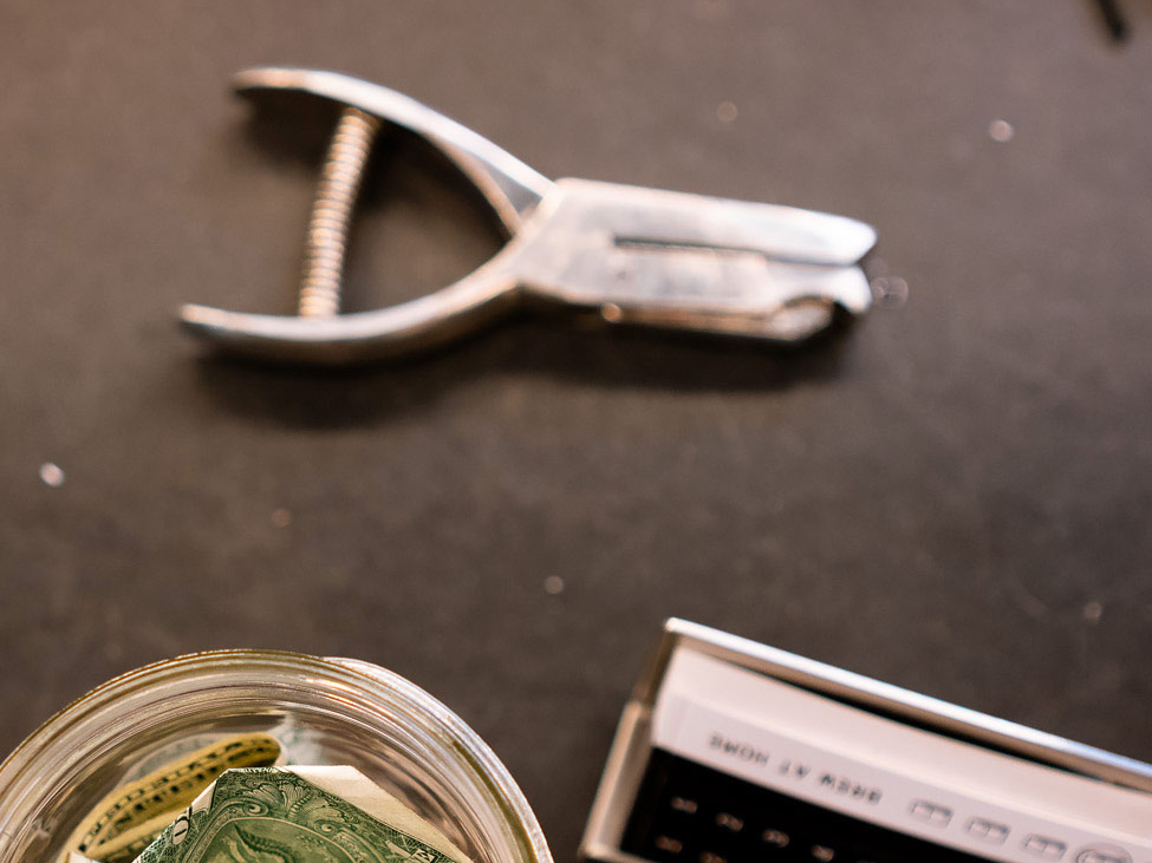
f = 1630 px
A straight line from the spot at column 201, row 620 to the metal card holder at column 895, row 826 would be 5in long.
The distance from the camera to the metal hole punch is 12in.
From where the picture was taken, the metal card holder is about 11in away.
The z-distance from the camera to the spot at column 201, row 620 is 12in.
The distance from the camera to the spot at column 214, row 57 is 13in.
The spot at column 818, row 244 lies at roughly 12in from the camera.
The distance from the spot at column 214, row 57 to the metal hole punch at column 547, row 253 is 3in.
